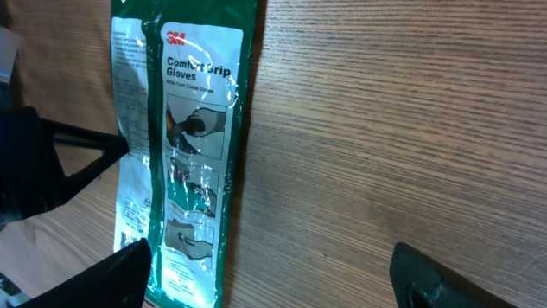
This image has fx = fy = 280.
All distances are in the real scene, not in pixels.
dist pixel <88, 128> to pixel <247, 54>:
21.0 cm.
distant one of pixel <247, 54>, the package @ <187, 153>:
The package @ <187, 153>.
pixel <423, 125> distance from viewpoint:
14.5 cm.
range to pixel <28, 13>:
28.8 cm.
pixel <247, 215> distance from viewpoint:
21.3 cm.
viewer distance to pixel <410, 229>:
16.0 cm.
